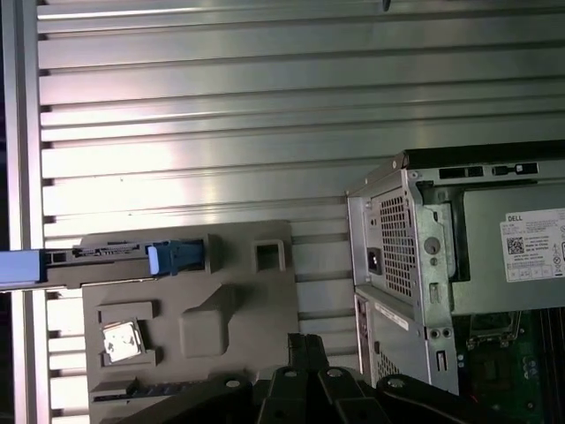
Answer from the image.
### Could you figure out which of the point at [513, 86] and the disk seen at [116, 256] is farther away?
point at [513, 86]

